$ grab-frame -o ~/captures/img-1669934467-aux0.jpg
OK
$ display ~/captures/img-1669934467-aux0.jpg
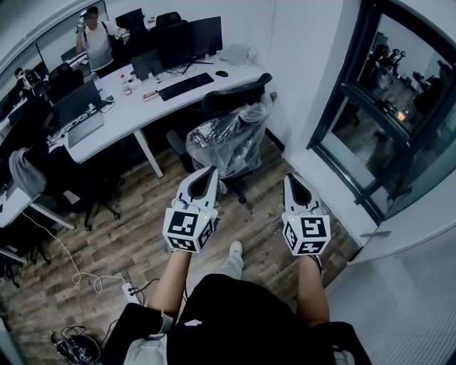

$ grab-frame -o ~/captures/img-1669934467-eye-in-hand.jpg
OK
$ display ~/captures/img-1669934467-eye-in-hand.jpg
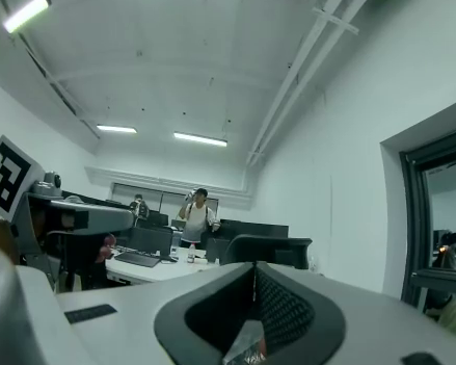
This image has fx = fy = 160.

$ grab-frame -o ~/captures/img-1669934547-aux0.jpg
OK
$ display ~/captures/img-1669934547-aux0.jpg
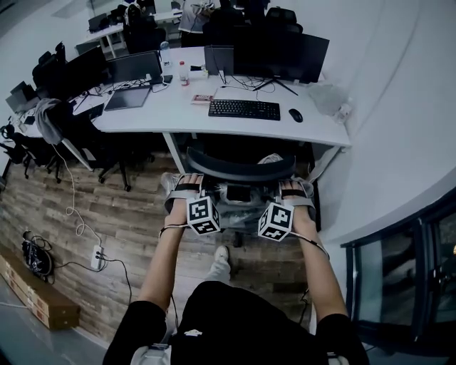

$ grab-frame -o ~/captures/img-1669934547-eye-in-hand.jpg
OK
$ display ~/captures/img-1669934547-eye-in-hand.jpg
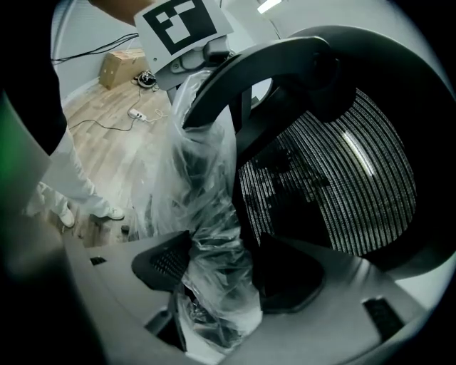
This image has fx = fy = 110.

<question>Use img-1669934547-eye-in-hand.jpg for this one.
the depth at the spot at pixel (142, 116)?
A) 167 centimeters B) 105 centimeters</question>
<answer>B</answer>
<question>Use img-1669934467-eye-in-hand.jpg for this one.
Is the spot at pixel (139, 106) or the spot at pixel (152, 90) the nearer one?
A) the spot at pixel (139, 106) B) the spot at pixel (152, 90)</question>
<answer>B</answer>
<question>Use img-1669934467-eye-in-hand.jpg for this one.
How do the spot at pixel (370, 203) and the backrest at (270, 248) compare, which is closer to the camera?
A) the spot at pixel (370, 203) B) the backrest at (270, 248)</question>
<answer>B</answer>
